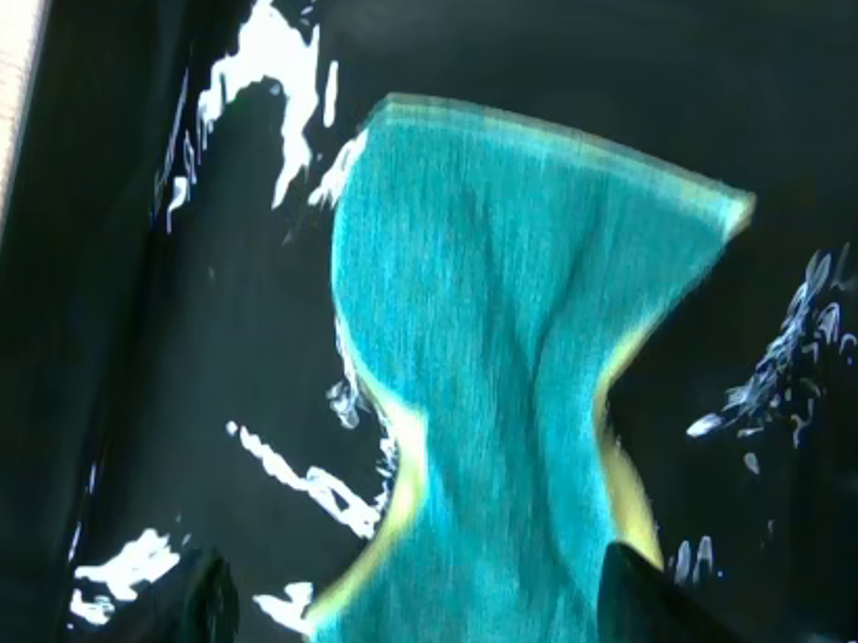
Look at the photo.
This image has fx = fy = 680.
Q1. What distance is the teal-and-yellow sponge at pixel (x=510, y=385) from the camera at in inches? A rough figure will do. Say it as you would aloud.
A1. Four inches

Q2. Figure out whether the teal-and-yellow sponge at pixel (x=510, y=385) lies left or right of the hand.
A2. Right

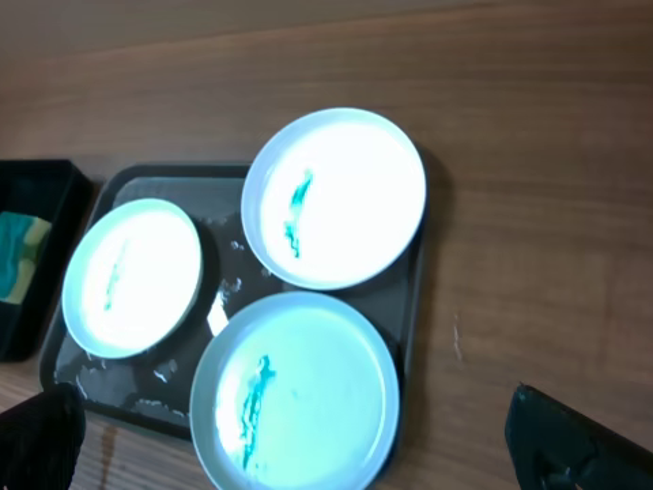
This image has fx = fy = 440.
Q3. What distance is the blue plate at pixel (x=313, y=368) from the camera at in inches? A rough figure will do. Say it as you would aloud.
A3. Sixteen inches

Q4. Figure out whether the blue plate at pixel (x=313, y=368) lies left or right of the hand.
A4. Right

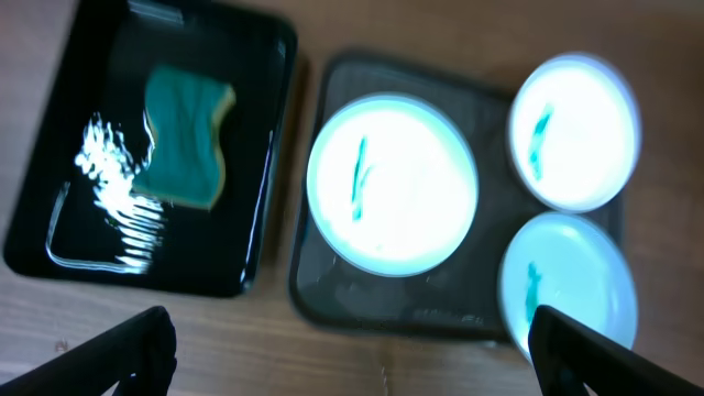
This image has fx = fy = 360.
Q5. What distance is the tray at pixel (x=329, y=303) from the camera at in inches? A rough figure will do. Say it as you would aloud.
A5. Fourteen inches

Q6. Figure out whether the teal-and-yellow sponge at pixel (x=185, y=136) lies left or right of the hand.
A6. Left

